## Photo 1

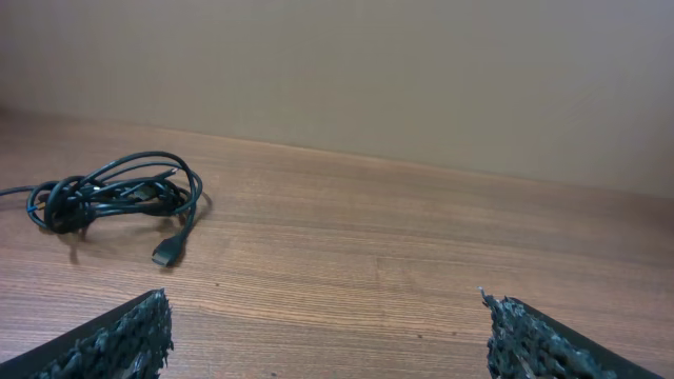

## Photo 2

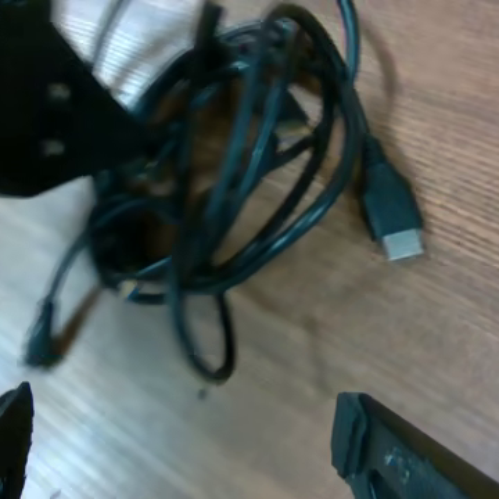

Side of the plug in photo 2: right.
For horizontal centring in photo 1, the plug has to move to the right.
